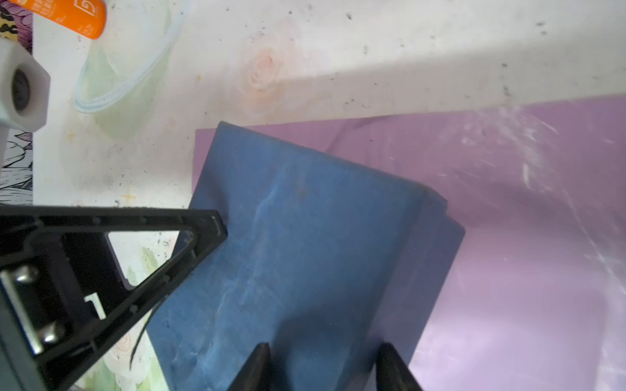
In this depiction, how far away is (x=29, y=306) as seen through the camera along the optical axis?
9.0cm

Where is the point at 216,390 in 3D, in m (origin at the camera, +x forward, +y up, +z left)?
(0.112, -0.080, 0.042)

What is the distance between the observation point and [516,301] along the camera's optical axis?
0.148 m

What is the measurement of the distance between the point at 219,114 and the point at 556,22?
0.879 ft

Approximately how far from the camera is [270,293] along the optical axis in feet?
0.328

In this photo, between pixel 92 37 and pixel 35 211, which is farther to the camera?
pixel 92 37

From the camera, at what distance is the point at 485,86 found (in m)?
0.162

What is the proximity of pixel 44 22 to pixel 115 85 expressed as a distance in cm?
26.4

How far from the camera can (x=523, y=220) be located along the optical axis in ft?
0.489

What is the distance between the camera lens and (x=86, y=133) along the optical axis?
0.407 m

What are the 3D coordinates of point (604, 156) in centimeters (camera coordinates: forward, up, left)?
(13.4, 2.0, -15.7)

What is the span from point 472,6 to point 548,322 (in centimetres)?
18.7

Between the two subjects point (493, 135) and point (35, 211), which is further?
point (493, 135)

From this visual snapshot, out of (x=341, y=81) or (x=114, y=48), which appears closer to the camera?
(x=341, y=81)

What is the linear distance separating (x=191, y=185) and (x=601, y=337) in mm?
341

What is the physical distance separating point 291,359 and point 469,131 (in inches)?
6.36

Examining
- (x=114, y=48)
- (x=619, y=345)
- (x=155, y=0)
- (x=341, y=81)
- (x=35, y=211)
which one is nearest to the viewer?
(x=35, y=211)

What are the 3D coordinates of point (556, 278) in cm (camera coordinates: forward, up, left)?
(14.0, -4.5, -14.0)

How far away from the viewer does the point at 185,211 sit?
0.402 feet

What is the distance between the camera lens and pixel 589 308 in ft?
0.435

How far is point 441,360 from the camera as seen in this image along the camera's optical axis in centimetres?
16.6

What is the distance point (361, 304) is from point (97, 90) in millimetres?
485

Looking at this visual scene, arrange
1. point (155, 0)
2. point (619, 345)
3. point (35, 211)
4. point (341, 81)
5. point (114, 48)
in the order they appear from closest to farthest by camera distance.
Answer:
point (35, 211) < point (619, 345) < point (341, 81) < point (155, 0) < point (114, 48)
